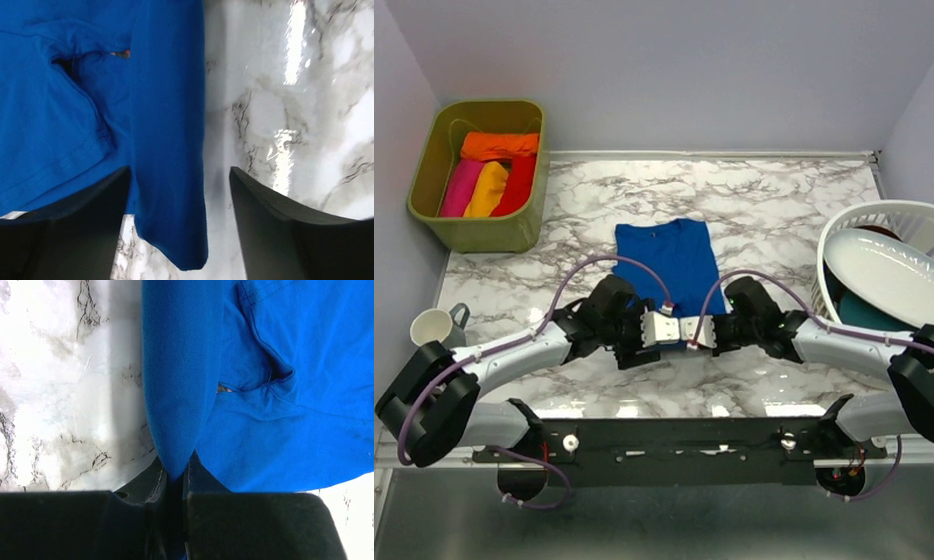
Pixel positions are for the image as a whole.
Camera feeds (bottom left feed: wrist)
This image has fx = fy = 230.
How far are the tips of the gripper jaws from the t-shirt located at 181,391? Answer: 0.050 m.
